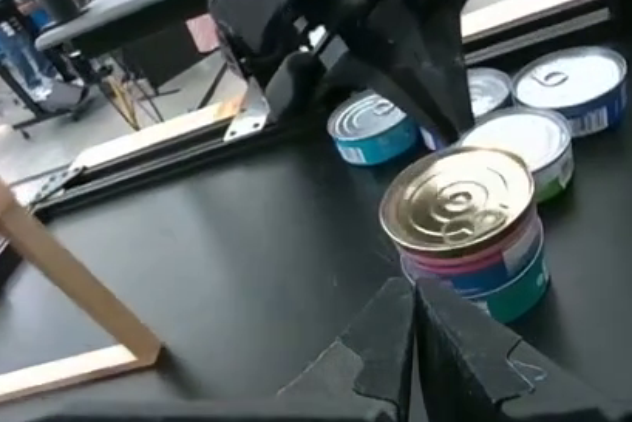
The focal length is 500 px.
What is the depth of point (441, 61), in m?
0.25
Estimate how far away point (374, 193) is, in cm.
42.7
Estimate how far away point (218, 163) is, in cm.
57.5
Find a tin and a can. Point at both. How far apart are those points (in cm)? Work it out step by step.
Tin: pixel (526, 133), depth: about 35.8 cm
Can: pixel (570, 82), depth: about 39.0 cm
Offset across the image: about 6.4 cm
Depth offset = 39.0 - 35.8 = 3.2 cm
Total distance = sqrt(offset across the image^2 + depth offset^2) = sqrt(6.4^2 + 3.2^2) = 7.2 cm
